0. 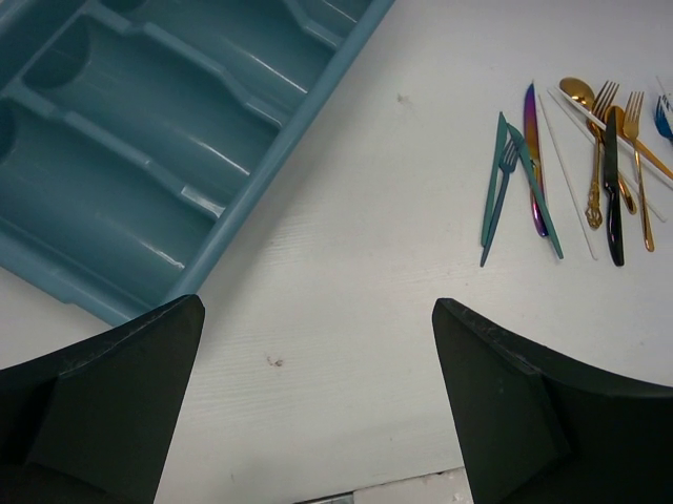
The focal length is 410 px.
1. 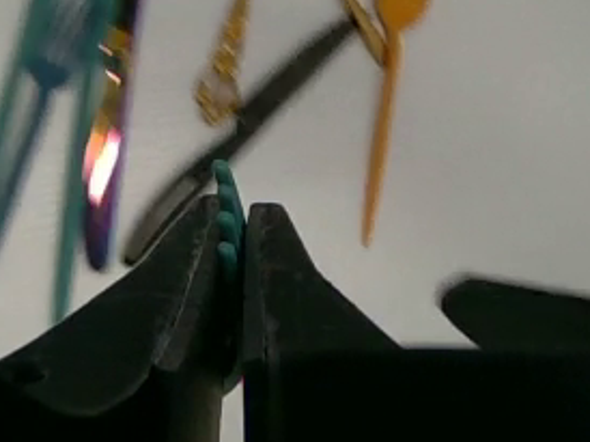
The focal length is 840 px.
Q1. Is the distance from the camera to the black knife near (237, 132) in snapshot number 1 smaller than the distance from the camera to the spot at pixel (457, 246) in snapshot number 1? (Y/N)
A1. Y

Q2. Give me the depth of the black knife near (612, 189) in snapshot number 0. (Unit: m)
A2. 0.525 m

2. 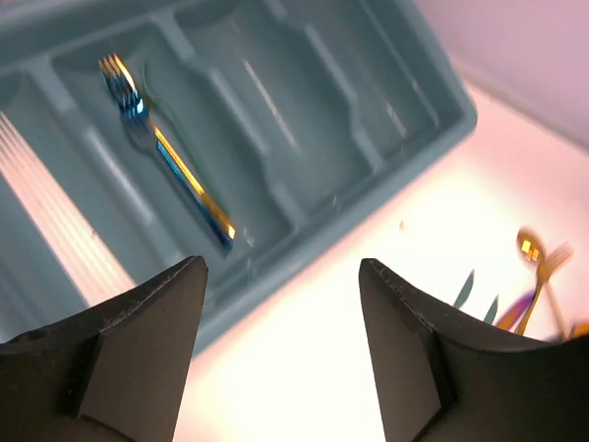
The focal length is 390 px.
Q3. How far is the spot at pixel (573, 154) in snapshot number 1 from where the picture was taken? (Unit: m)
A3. 0.633 m

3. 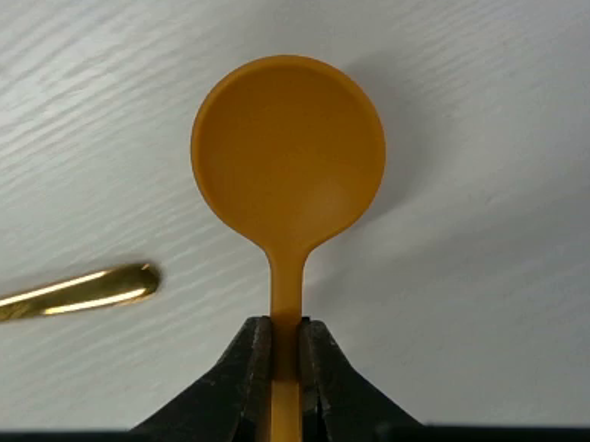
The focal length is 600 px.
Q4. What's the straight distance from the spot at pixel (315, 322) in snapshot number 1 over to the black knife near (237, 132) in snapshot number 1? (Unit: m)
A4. 0.357 m

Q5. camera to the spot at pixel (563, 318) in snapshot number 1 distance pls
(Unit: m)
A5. 0.224 m

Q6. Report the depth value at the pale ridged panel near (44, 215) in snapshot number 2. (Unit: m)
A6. 0.341 m

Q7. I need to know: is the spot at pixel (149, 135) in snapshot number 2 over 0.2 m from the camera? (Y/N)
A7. Y

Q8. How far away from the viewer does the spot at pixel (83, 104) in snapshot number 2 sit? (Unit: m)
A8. 0.341 m

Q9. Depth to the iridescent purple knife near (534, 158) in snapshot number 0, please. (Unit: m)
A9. 0.521 m

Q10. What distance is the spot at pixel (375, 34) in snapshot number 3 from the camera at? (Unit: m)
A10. 0.150 m

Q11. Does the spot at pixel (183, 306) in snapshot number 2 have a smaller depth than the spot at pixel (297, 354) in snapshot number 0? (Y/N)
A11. Y

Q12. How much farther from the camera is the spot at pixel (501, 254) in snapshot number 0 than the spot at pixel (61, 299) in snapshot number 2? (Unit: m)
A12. 0.161 m

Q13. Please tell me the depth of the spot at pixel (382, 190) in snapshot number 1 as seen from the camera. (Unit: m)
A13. 0.509 m

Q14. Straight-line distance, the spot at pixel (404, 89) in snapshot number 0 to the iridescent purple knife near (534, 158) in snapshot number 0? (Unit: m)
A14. 0.188 m

